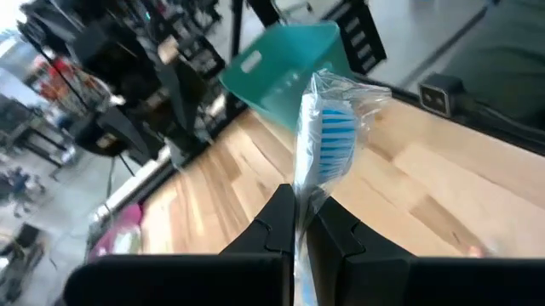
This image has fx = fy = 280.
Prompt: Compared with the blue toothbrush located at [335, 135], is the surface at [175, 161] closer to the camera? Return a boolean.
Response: False

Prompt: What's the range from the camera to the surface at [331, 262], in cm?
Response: Roughly 6.5 centimetres.

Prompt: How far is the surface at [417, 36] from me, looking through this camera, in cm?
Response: Roughly 157.0 centimetres.

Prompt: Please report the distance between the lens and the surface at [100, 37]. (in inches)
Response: Roughly 10.7 inches.

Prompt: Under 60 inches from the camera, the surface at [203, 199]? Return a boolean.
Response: True

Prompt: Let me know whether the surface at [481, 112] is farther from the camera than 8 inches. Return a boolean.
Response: True

